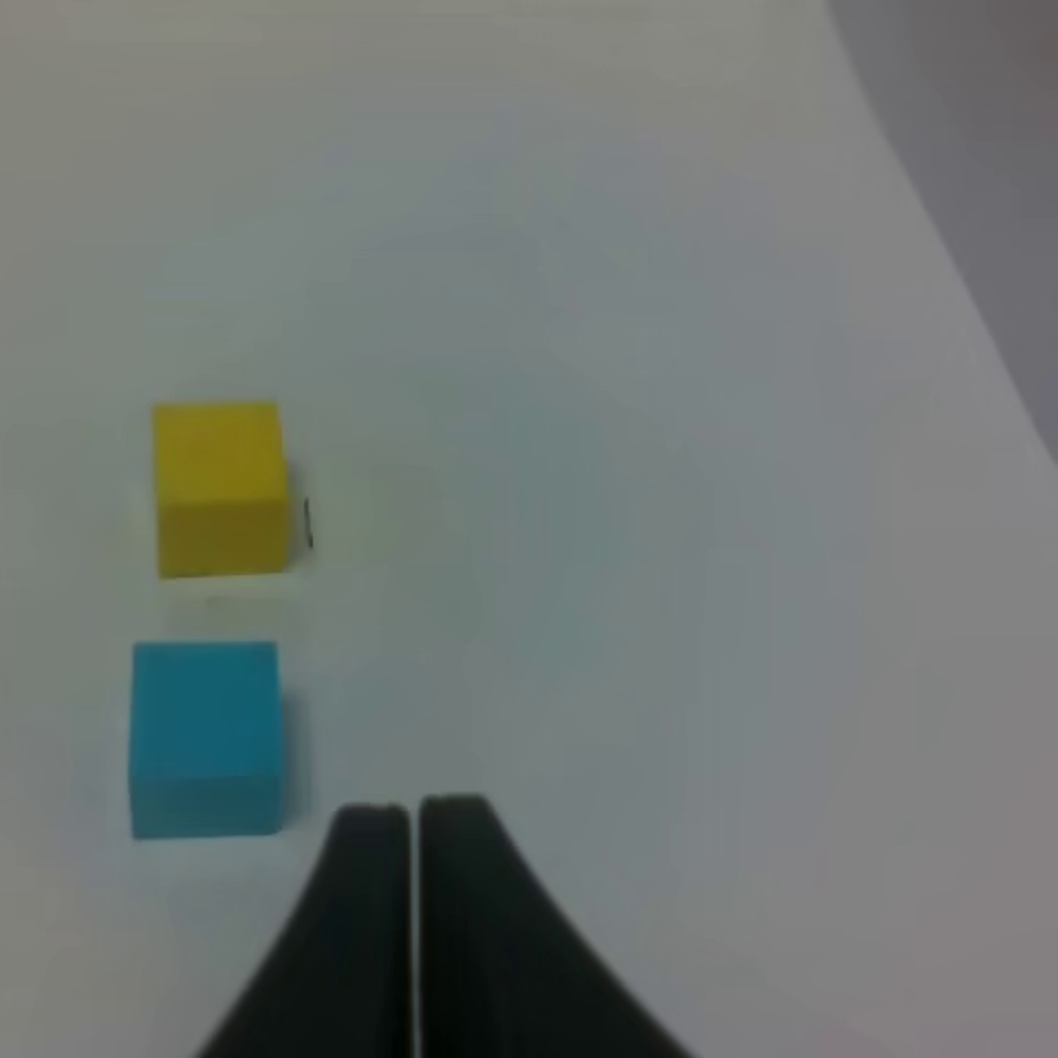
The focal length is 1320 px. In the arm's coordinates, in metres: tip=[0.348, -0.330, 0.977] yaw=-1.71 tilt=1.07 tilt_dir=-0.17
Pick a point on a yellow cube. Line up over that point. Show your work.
Yellow cube: pixel (223, 479)
Spot straight below the gripper: below the picture
Error right in the picture ≈ -0.033 m
Error up in the picture ≈ 0.206 m
Picture right, in the arm's axes = (cos(yaw), sin(yaw)) = (cos(-1.71), sin(-1.71)) = (-0.139, -0.990)
Picture up, in the arm's axes = (-sin(yaw), cos(yaw)) = (0.990, -0.139)
Move = error right · picture right + error up · picture up = -0.033 · (-0.139, -0.990) + 0.206 · (0.990, -0.139) = (0.209, 0.004) m
Goal = tip + move = (0.348, -0.330) + (0.209, 0.004) = (0.557, -0.326) m
Distance to move = √(0.209² + 0.004²) = 0.209 m
Lined up to begin with (within 0.02 m)? 0.209 ≥ 0.02, so no
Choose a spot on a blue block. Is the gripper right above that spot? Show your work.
Blue block: pixel (208, 710)
Spot straight below the gripper: below the picture
Error right in the picture ≈ -0.032 m
Error up in the picture ≈ 0.130 m
Picture right, in the arm's axes = (cos(yaw), sin(yaw)) = (cos(-1.71), sin(-1.71)) = (-0.139, -0.990)
Picture up, in the arm's axes = (-sin(yaw), cos(yaw)) = (0.990, -0.139)
Move = error right · picture right + error up · picture up = -0.032 · (-0.139, -0.990) + 0.130 · (0.990, -0.139) = (0.133, 0.014) m
Goal = tip + move = (0.348, -0.330) + (0.133, 0.014) = (0.481, -0.316) m
Distance to move = √(0.133² + 0.014²) = 0.134 m
Lined up (within 0.02 m)? 0.134 ≥ 0.02, so no
